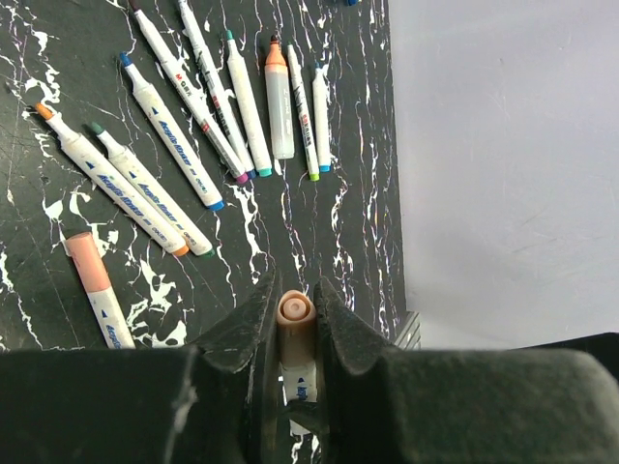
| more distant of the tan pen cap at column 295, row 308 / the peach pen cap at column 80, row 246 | The peach pen cap |
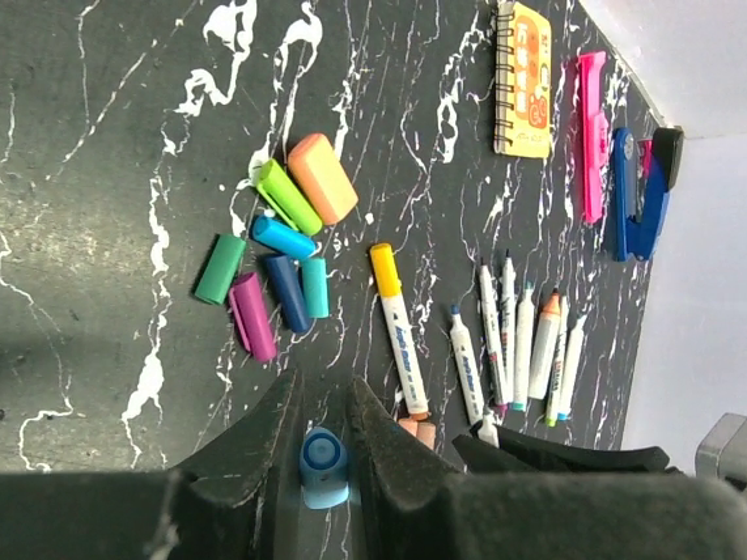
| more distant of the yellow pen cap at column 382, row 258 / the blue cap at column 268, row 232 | The yellow pen cap |
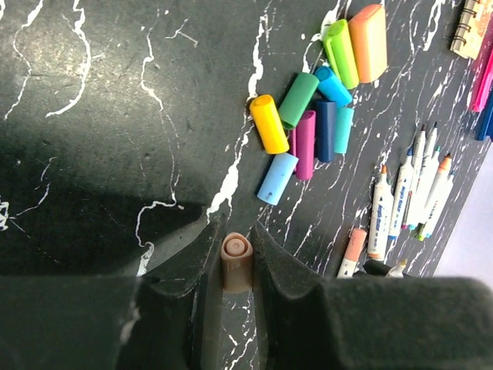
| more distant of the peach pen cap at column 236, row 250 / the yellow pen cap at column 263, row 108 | The yellow pen cap |
